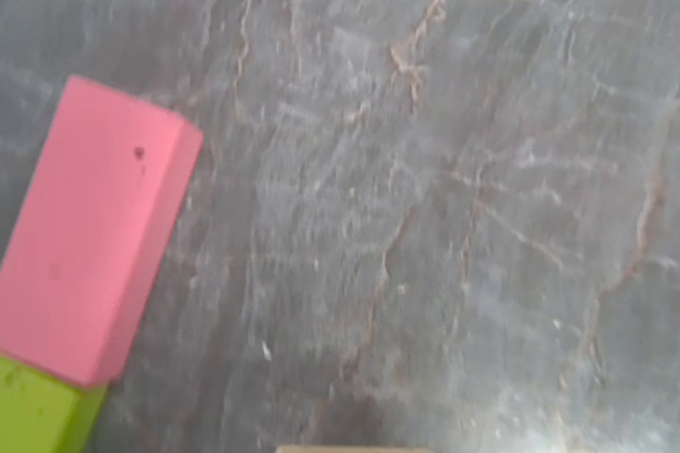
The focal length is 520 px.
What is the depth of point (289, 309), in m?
0.127
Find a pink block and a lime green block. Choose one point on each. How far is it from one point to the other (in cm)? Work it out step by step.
Pink block: at (106, 191), depth ≈ 11.5 cm
Lime green block: at (8, 427), depth ≈ 11.4 cm
Offset across the image ≈ 5.3 cm
Depth offset = 11.5 − 11.4 = 0.1 cm
Distance = √(offset across the image² + depth offset²) = √(5.3² + 0.1²) = 5.3 cm
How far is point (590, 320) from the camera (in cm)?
12.6
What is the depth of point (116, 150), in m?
0.115
